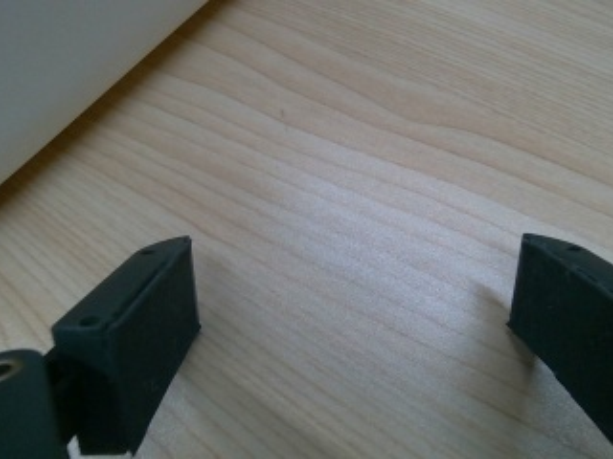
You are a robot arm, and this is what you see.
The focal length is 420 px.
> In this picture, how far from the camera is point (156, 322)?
2.9 inches
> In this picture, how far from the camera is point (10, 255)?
4.7 inches
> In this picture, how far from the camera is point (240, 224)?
4.8 inches
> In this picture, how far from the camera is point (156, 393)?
2.9 inches
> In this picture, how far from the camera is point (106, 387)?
2.4 inches
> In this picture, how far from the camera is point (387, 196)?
4.9 inches
